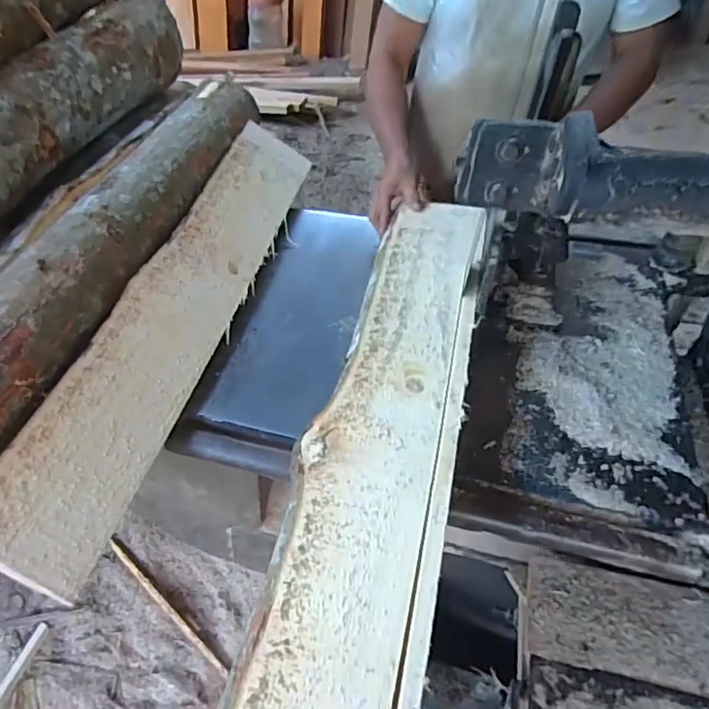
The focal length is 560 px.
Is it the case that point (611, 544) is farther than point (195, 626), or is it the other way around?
point (195, 626)

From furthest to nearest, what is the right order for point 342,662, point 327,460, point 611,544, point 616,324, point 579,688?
point 616,324
point 579,688
point 611,544
point 327,460
point 342,662

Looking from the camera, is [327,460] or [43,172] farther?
[43,172]

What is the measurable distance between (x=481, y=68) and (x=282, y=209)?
1.468ft

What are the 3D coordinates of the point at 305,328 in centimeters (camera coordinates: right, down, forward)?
(-10.3, -4.3, 105.4)

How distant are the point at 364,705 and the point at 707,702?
0.635 metres

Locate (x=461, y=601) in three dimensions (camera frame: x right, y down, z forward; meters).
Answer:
(0.272, 0.677, 1.545)

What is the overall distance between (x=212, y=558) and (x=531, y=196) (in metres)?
1.033

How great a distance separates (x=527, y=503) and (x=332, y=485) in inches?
11.76

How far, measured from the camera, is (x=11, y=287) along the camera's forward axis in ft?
2.549

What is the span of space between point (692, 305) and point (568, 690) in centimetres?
82.5

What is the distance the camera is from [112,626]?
1.151 meters

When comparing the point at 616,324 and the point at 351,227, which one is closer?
the point at 616,324

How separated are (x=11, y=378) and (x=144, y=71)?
88.9cm

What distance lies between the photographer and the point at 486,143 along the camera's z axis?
753 millimetres

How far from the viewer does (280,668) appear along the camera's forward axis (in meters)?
0.534

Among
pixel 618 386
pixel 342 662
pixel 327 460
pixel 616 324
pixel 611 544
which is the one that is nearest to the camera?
pixel 342 662

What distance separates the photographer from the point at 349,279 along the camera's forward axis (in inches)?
45.08

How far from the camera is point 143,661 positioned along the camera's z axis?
114.3cm

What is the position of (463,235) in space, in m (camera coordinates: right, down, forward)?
(0.181, -0.208, 1.127)

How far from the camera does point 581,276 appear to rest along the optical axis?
3.995 ft

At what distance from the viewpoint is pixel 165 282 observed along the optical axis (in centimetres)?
96.5

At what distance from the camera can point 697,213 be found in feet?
1.903
